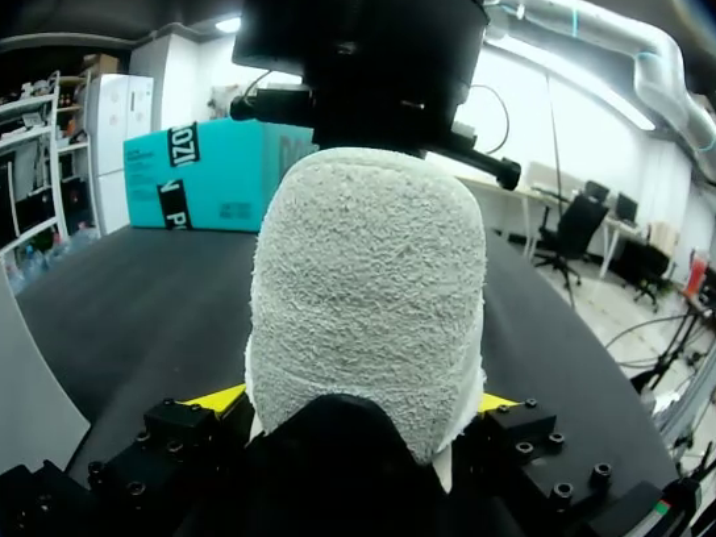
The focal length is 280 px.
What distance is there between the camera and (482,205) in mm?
3114

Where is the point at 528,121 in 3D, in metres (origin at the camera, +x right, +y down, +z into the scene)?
(2.050, -1.799, 2.549)

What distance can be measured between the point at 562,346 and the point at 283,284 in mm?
241

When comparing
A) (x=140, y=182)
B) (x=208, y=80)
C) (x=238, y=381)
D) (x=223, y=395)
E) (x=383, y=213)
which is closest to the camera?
(x=383, y=213)

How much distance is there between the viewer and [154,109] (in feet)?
7.23

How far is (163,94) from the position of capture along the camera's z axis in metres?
2.17

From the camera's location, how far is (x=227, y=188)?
332mm

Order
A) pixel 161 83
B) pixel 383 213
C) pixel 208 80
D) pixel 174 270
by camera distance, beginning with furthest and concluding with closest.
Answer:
1. pixel 208 80
2. pixel 161 83
3. pixel 174 270
4. pixel 383 213

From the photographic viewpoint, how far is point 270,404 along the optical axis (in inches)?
2.41

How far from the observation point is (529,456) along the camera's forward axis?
4.8 centimetres

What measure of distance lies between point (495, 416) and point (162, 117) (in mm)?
3711

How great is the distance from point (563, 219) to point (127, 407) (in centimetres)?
275.1

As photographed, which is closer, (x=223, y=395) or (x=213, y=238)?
(x=223, y=395)

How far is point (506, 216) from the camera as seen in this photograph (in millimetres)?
3119

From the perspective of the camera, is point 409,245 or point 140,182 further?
point 140,182

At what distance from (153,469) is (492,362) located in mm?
194

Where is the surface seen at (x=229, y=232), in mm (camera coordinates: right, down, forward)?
(-179, -53, 359)

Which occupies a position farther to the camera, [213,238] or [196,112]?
[196,112]

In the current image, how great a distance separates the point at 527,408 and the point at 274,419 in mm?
74

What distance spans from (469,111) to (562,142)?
4.520ft

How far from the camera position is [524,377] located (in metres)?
0.16

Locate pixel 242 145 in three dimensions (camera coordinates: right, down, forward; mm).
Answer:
(-144, -158, 306)

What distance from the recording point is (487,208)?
3114mm
